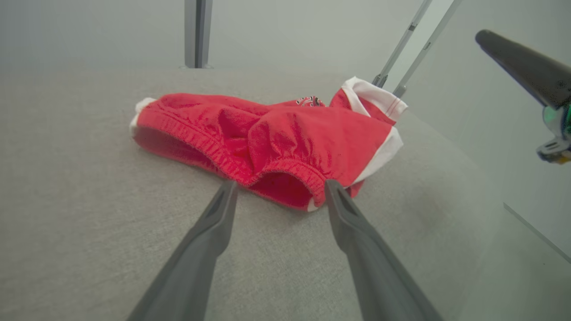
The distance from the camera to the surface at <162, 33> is 53 cm.
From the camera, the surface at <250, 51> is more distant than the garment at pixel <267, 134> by 51 cm.
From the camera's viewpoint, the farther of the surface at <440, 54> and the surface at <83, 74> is the surface at <440, 54>.
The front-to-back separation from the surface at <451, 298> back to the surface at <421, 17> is 77 cm.
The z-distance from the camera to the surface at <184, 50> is 59 cm.
